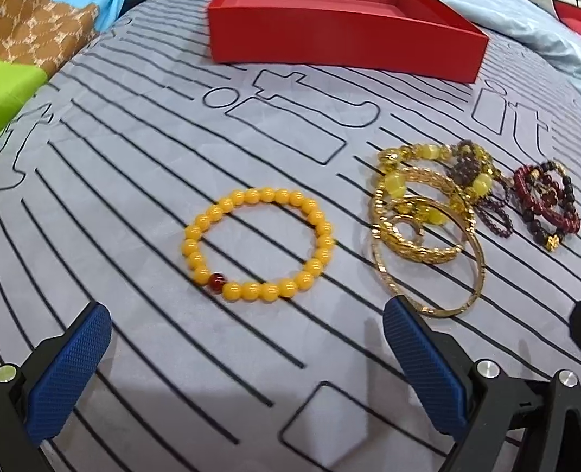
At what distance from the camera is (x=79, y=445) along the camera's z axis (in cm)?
8.8

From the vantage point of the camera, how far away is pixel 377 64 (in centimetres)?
24.4

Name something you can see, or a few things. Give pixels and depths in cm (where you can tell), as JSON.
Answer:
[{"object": "purple strand", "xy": [491, 206]}, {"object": "empty red tray", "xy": [344, 30], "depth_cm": 21.8}, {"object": "yellow bead bracelet", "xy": [260, 246]}]

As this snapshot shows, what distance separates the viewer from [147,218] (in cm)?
15.2

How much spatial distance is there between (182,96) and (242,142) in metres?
0.071

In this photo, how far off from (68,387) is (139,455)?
0.138 ft

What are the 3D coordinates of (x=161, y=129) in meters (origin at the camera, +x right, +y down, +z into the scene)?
(-0.080, -0.066, 0.189)

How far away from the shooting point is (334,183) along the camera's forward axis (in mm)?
174

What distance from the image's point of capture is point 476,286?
0.474 ft

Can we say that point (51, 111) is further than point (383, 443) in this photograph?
Yes

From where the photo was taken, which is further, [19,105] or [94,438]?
[19,105]

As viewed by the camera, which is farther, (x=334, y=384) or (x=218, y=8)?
(x=218, y=8)

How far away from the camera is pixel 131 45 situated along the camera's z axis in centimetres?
26.2

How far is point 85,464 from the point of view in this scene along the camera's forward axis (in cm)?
8.5

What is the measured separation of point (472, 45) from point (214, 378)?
29.7cm

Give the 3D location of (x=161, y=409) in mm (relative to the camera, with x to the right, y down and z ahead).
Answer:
(-44, 65, 104)

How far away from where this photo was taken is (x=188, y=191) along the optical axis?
163 mm

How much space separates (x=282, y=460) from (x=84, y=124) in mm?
227
